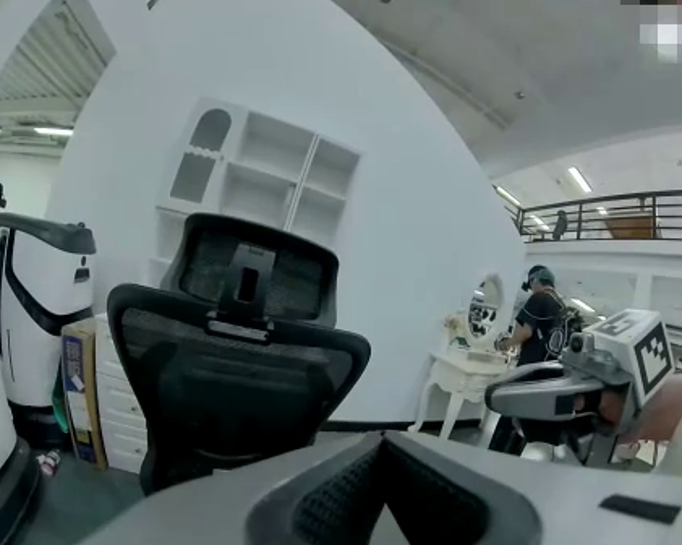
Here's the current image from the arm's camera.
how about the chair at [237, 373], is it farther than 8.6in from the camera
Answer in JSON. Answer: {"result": true}
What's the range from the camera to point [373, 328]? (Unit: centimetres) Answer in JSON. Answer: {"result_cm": 167.5}
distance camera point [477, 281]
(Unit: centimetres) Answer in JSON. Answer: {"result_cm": 195.7}
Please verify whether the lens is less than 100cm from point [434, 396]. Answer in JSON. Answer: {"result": false}
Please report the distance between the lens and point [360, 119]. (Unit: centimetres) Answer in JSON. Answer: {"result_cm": 159.4}
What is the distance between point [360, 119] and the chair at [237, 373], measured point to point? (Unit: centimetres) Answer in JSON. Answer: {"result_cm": 174.8}
